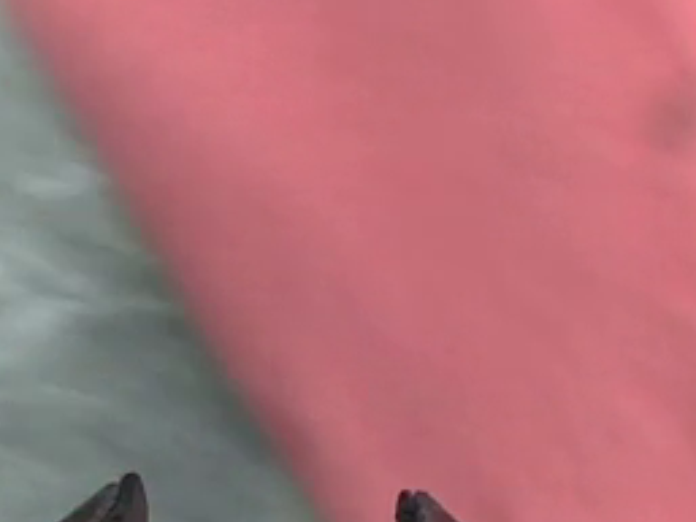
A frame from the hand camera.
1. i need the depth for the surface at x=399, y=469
The camera is 22.2 centimeters from the surface at x=399, y=469.
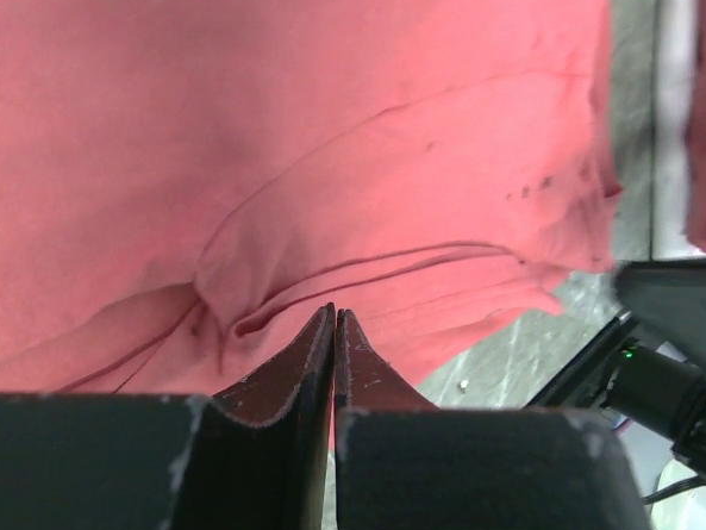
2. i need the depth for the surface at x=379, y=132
The camera is 17.4 centimeters from the surface at x=379, y=132.
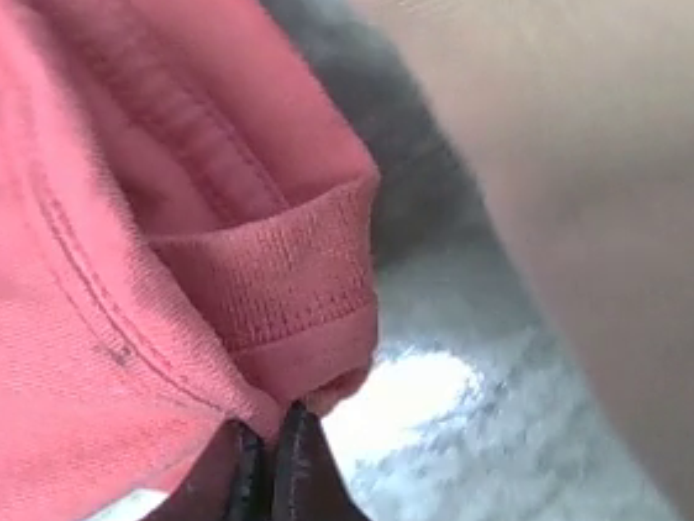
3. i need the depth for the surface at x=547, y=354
The camera is 18.1 centimeters from the surface at x=547, y=354.
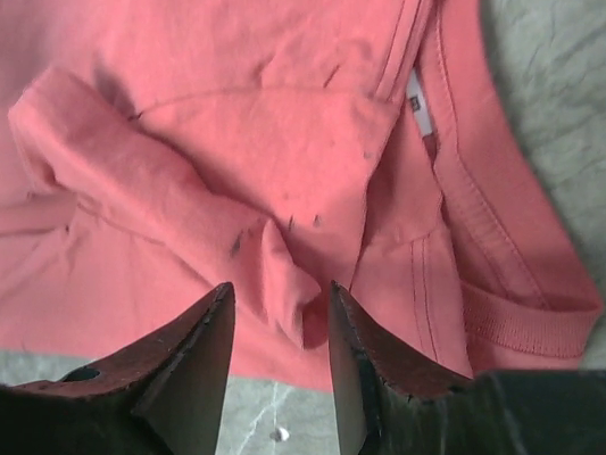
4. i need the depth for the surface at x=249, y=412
The camera is 25.2 centimeters from the surface at x=249, y=412.
